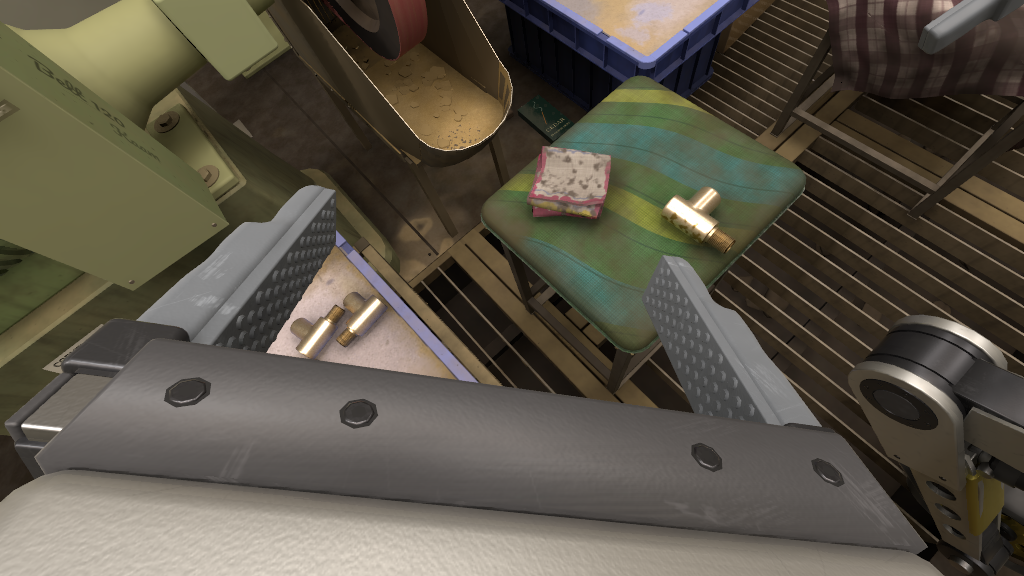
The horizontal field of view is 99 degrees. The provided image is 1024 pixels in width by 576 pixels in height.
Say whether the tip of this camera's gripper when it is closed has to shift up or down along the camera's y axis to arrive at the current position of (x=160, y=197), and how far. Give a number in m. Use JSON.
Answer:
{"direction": "up", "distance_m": 0.086}

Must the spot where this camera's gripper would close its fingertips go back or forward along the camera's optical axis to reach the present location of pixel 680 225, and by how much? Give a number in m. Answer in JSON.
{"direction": "forward", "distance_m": 0.370}

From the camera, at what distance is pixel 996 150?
2.413 ft

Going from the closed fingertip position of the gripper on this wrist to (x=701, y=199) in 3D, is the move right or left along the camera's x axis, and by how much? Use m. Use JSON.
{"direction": "right", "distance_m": 0.228}

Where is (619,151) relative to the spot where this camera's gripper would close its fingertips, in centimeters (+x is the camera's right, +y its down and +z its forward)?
(15.0, -17.3, 44.7)

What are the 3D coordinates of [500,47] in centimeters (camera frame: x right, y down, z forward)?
(-3.5, -72.2, 131.4)

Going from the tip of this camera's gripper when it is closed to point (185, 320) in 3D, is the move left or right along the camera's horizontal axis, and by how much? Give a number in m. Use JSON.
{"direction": "left", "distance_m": 0.056}

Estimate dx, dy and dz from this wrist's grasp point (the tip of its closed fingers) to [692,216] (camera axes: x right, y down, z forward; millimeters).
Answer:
(214, -70, 359)

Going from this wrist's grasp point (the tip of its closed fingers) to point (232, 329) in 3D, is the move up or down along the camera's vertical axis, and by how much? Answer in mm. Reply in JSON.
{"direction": "down", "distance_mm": 22}

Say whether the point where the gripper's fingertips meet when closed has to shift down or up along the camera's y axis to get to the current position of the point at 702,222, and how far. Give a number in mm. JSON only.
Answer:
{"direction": "up", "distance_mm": 62}

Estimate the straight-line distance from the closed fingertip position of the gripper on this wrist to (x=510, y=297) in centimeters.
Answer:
85.2

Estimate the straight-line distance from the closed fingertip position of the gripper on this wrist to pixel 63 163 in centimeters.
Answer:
49.6

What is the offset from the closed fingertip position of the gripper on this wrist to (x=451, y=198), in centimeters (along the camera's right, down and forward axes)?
(-15.3, -21.8, 98.1)

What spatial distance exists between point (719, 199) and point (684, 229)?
56mm

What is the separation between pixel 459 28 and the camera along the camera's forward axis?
2.451 ft

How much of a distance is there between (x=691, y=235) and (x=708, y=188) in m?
0.062

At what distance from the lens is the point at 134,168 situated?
44.6 centimetres

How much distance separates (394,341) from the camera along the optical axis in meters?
0.673

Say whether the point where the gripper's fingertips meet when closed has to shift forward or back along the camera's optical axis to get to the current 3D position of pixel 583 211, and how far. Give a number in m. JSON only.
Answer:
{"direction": "forward", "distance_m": 0.386}

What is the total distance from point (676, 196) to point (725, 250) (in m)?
0.085
